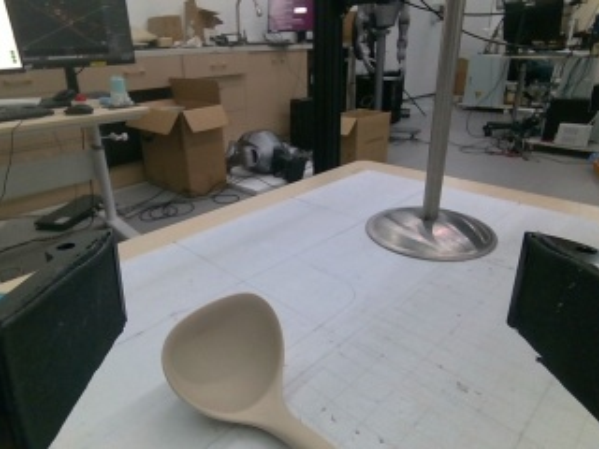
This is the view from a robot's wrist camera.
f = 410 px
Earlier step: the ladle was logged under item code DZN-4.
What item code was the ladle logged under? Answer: The ladle was logged under item code DZN-4.
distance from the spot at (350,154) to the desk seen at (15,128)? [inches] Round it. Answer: approx. 78 in
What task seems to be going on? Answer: The gripper seems to be getting ready to pick up the ladle, perhaps to hang it on the metal stand.
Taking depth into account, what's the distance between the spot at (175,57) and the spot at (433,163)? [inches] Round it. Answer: approx. 97 in
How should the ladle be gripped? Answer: By its handle, gently but firmly.
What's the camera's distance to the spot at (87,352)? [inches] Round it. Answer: approx. 3 in
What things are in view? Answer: A beige ladle, a metal pole on a round base, a table with a white top, cardboard boxes, monitors and black gripper fingers.
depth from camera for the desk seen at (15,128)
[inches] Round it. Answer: approx. 50 in
